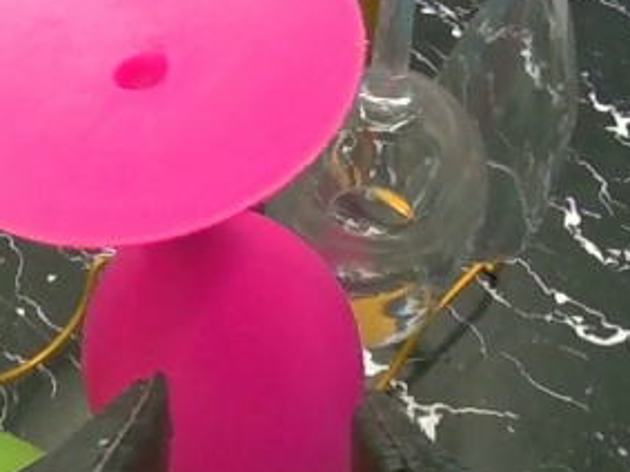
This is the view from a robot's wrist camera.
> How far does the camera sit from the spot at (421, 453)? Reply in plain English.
Along the camera's viewing axis, the spot at (421, 453) is 11.0 cm out.
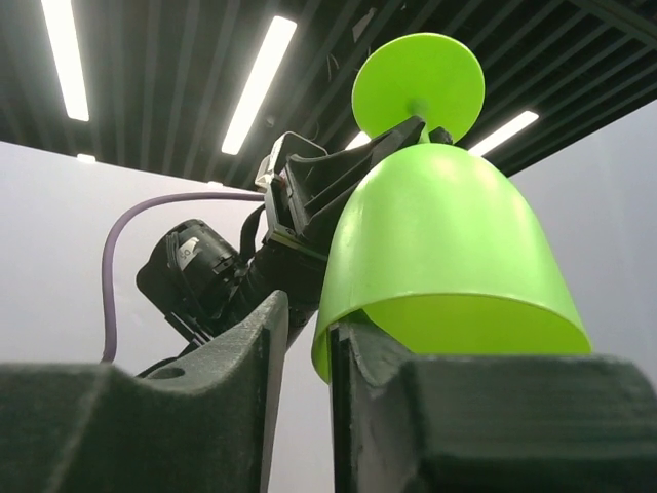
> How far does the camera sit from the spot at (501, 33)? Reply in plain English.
Along the camera's viewing axis, the spot at (501, 33) is 220.5 cm out.
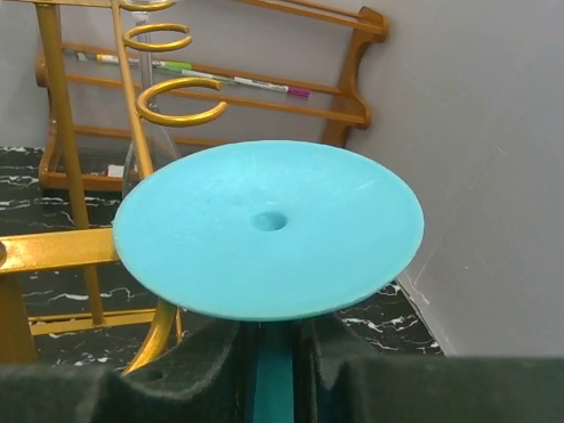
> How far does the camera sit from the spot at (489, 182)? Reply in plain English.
Along the camera's viewing axis, the spot at (489, 182) is 53.0 cm out.
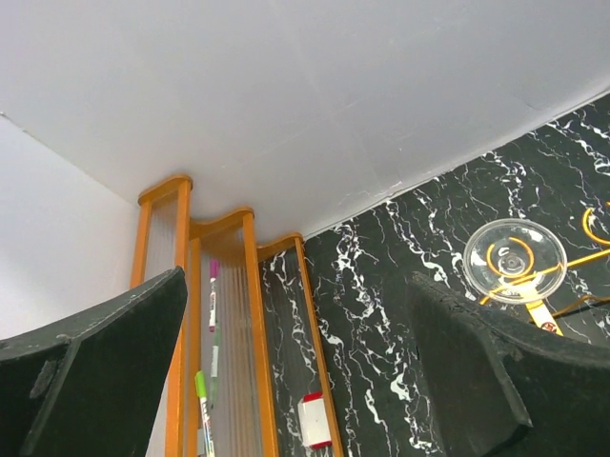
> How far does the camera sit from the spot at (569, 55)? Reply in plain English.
Along the camera's viewing axis, the spot at (569, 55) is 63.3 cm out.
